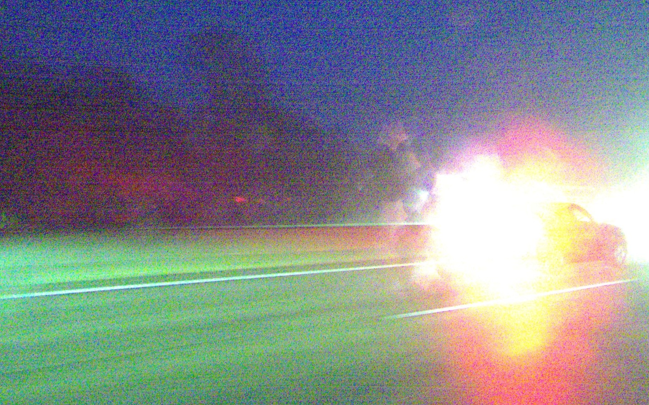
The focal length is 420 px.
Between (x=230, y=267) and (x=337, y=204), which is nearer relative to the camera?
(x=230, y=267)

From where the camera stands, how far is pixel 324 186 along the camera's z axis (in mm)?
44125

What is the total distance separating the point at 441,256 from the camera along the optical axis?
8619 mm

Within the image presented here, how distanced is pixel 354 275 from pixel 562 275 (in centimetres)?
453

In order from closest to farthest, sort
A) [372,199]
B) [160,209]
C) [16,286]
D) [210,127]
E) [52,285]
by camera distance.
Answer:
[52,285], [16,286], [160,209], [210,127], [372,199]

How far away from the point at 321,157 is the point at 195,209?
14.9 m

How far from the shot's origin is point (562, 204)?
38.7 m

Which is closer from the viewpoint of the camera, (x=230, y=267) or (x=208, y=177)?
(x=230, y=267)

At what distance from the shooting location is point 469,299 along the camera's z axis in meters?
6.60

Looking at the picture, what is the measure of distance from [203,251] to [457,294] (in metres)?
5.77

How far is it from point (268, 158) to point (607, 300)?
120 ft

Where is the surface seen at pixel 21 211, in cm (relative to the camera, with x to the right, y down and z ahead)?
(-2568, 77, 3614)

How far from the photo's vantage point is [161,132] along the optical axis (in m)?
37.4

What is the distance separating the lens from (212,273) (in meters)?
8.77

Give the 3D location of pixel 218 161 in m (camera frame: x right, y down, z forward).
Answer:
(-10.38, -3.91, 41.30)

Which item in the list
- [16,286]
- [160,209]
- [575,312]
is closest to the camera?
[575,312]

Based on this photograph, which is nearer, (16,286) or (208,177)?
(16,286)

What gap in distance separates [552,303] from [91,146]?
35.6 m

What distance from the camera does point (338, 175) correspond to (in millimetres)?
45510

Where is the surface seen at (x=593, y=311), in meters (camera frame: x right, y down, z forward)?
(3.97, 1.55, 6.00)

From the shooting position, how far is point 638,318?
18.3 ft

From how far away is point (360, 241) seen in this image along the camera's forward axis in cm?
1184

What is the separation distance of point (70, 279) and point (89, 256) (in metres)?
0.56
